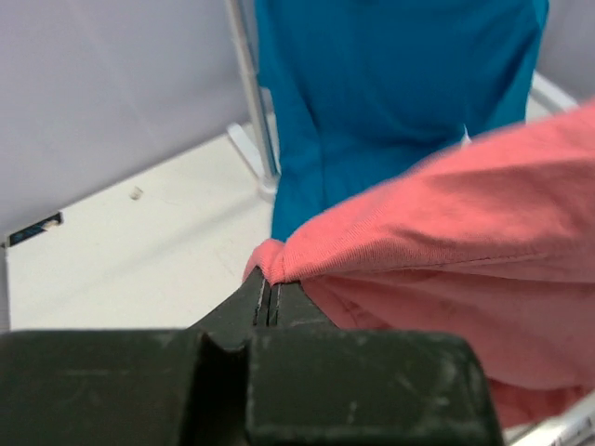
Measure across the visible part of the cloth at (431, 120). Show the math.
Actual size: about 40.1 cm
Opposite edges: (277, 120), (522, 120)
Size in pixels = 522 - 277 = 245 px
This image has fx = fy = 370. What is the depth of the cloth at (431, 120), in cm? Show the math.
Distance from the camera = focal length * actual size / size in pixels = 370 * 40.1 / 245 = 60.6 cm
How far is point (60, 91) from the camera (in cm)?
59.3
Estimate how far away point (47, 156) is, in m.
0.66
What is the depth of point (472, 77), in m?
0.47
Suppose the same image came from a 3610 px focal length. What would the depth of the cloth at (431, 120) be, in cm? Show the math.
Distance from the camera = focal length * actual size / size in pixels = 3610 * 40.1 / 245 = 590.9 cm
